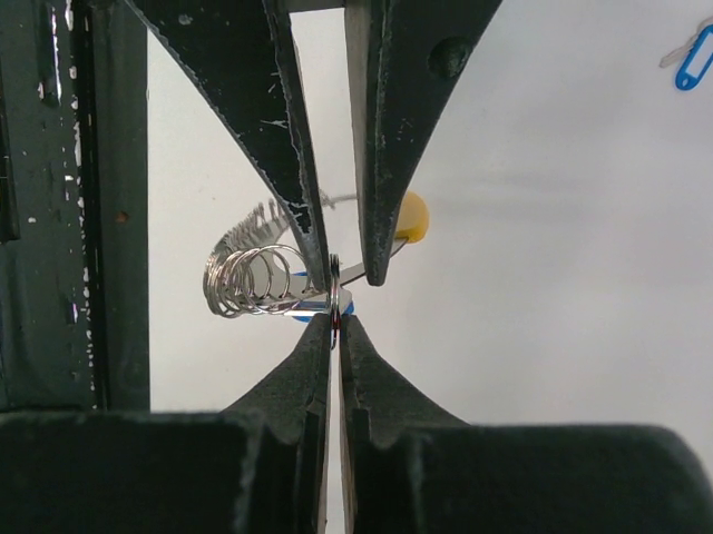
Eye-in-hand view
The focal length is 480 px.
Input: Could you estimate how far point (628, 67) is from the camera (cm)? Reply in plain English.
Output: Looking through the camera, point (628, 67) is about 36 cm away.
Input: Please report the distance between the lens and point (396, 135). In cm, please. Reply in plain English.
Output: Point (396, 135) is at a depth of 10 cm.
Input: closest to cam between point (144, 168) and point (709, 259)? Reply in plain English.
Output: Between point (144, 168) and point (709, 259), the lens is nearest to point (144, 168).
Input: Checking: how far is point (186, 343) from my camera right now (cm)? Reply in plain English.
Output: The camera sees point (186, 343) at a depth of 37 cm.
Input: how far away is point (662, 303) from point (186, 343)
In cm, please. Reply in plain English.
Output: The actual distance between point (186, 343) and point (662, 303) is close to 44 cm.
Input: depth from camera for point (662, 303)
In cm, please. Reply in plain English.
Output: Seen from the camera, point (662, 303) lies at a depth of 47 cm.
